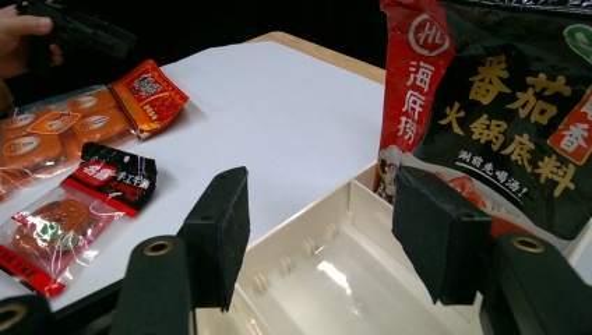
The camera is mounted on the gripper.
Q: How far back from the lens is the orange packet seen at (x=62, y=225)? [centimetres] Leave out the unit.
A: 28.2
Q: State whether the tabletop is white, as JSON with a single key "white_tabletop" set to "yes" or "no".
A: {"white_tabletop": "yes"}
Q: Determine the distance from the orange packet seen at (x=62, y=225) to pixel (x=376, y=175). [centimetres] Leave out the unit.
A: 29.5
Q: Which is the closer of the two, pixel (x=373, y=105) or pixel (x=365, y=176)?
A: pixel (x=365, y=176)
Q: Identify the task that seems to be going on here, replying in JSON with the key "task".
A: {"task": "picking up packaged food and placing it in or taking it out of a container"}
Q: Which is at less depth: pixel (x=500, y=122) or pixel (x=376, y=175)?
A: pixel (x=500, y=122)
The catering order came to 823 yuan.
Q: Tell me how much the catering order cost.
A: The catering order cost 823 yuan.
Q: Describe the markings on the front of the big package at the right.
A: Gold and white Chinese characters
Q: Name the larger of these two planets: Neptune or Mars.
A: Neptune
